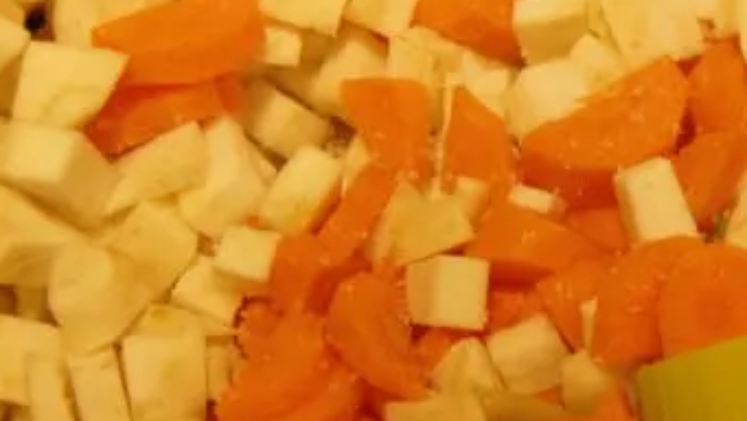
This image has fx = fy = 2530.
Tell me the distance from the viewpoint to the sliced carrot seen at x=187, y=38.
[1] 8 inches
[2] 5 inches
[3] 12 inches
3
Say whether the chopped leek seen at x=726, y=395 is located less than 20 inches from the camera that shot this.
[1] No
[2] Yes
2
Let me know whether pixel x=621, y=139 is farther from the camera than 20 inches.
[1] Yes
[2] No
2
